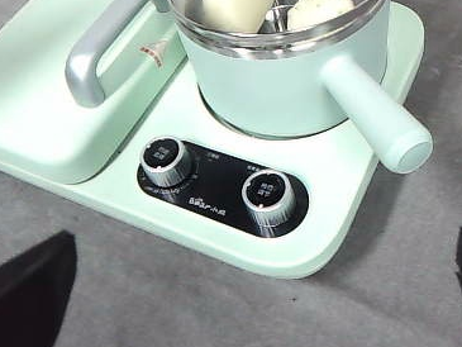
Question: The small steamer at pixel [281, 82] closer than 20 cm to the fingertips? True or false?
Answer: false

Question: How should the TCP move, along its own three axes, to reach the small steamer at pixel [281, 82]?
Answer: 1.0 cm right, then 4.4 cm down, then 24.6 cm forward

